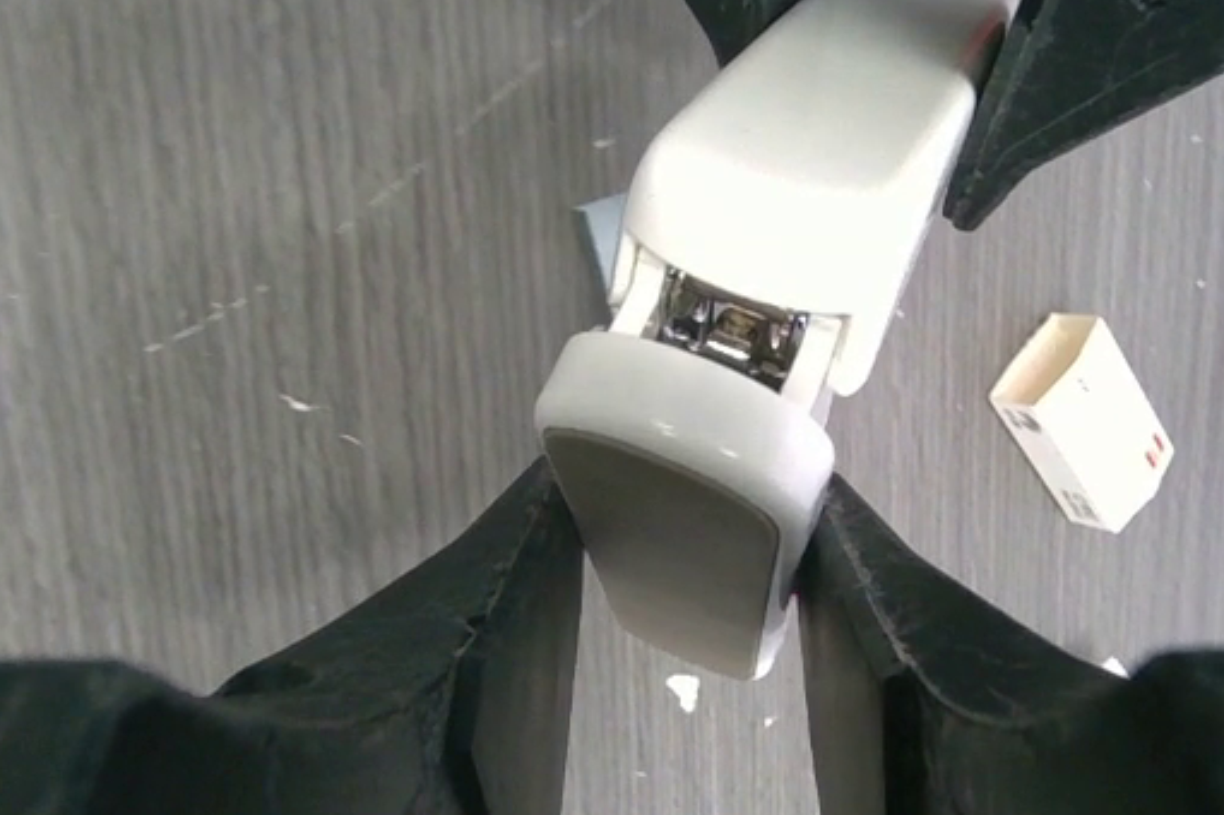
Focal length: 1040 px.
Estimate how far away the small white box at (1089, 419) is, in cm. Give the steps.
Physical span: about 3.4 cm
Edges: (1031, 459), (1139, 387)
Span in the image = sqrt((1139 - 1031)^2 + (459 - 387)^2) = 130 px
Depth = focal length * physical span / span in the image = 1040 * 3.4 / 130 = 27.2 cm
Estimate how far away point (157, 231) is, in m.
0.154
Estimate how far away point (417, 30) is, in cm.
17.0
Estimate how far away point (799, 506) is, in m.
0.103
